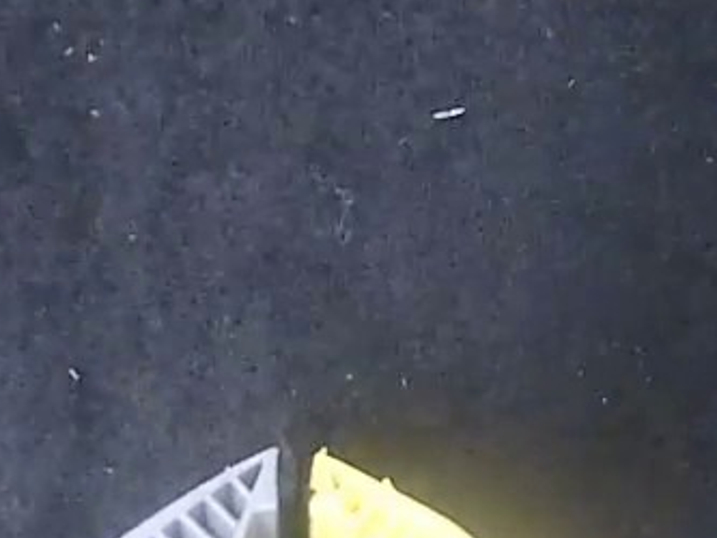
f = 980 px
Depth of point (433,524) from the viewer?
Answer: 10.8 cm.
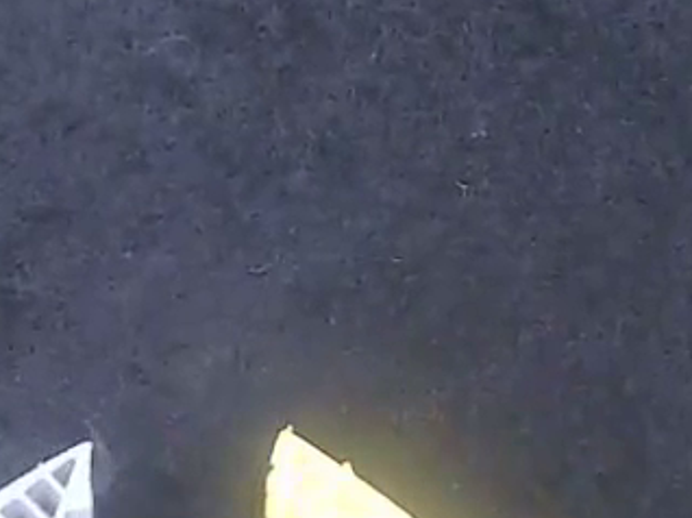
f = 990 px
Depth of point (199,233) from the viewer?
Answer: 16.0 cm.
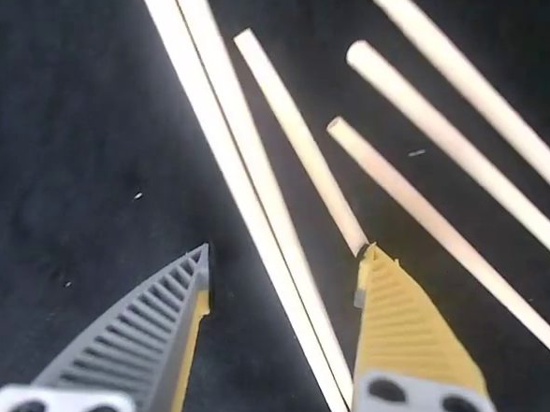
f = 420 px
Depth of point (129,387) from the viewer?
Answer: 7.9 cm.
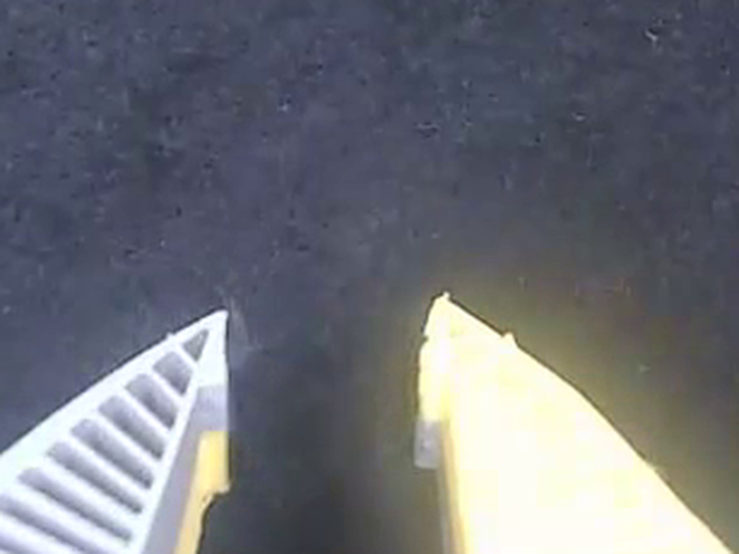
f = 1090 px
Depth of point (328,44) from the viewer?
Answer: 15.9 cm.
